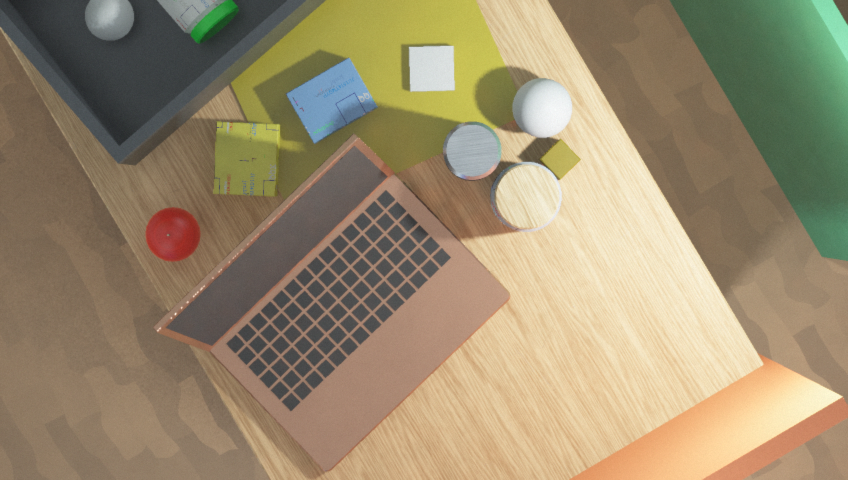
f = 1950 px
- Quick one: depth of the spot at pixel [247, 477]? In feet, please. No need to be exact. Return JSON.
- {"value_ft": 10}
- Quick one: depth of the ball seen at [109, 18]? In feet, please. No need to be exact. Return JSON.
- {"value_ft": 7}
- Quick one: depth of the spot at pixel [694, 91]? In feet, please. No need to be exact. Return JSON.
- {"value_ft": 10}
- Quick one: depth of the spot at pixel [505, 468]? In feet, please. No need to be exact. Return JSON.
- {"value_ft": 8}
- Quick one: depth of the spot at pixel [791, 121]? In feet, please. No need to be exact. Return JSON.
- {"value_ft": 9}
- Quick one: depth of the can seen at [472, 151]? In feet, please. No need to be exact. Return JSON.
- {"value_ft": 7}
